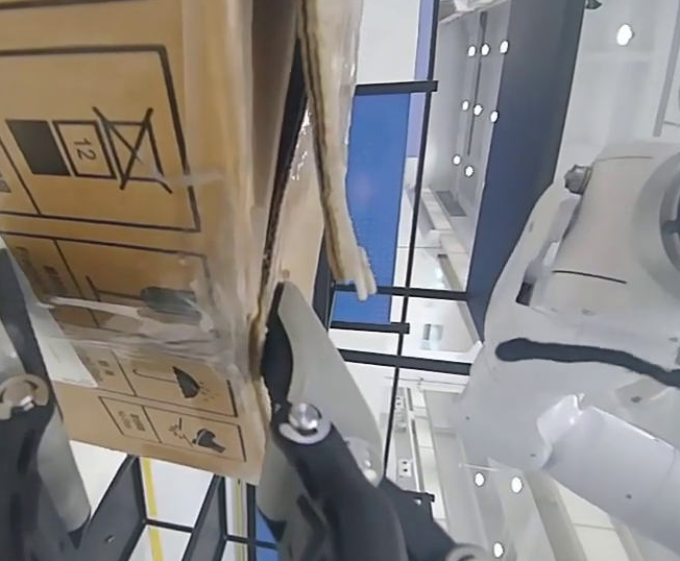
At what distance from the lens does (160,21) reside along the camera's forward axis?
61 millimetres

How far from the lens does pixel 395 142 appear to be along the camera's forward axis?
3.019 metres

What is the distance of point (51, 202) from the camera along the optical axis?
0.278 feet

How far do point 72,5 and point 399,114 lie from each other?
3041mm

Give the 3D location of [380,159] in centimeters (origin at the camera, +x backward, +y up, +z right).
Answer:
(-305.5, 69.2, 21.8)

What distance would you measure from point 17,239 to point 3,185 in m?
0.014

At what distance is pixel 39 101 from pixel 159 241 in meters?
0.032

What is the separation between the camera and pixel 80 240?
0.091 metres

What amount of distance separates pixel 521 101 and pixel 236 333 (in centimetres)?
99.1

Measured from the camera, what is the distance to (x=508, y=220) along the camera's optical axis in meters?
1.052

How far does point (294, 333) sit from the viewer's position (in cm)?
10.6

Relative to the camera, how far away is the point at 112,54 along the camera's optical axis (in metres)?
0.064

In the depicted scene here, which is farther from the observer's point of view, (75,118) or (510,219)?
(510,219)

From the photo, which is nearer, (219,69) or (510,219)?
(219,69)

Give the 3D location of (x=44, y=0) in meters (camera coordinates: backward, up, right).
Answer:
(-0.059, 0.038, -0.038)

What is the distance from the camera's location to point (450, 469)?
5.320 m

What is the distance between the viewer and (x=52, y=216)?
87mm

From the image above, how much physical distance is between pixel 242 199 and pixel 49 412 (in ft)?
0.159

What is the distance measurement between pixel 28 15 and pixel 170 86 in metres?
0.022

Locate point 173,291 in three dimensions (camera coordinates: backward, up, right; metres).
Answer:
(-0.099, -0.002, -0.033)
